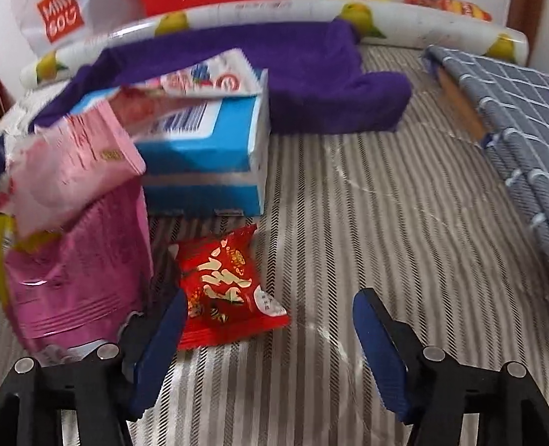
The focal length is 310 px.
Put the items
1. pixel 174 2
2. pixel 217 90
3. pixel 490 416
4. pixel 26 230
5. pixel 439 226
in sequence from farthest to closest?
pixel 174 2 > pixel 439 226 > pixel 217 90 > pixel 26 230 > pixel 490 416

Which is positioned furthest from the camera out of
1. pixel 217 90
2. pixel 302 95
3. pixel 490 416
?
pixel 302 95

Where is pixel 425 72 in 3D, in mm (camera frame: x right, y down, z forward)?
(191, -186, 314)

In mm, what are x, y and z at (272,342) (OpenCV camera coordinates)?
(-1, 61, 149)

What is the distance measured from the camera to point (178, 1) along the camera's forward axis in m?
0.357

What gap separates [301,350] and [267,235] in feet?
0.242

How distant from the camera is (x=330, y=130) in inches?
9.21

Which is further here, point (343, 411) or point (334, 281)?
point (334, 281)

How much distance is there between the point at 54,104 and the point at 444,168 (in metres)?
0.403

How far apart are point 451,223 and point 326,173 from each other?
0.318 ft

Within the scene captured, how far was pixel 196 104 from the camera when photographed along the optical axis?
0.168 metres

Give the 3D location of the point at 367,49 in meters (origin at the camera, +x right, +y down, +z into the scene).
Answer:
(0.129, -0.237, 0.356)

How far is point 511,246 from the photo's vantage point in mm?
167

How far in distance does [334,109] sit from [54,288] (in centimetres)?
21.2

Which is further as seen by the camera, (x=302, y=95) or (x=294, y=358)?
(x=302, y=95)

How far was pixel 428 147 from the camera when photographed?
0.753 feet

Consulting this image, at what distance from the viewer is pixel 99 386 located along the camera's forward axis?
5.8 centimetres

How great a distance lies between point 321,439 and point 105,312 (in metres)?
0.114

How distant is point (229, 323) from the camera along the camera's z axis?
0.137 m

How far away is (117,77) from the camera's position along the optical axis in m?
0.345

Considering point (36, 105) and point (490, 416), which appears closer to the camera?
point (490, 416)

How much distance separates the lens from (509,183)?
18.6 cm

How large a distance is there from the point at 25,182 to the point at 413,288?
0.220m
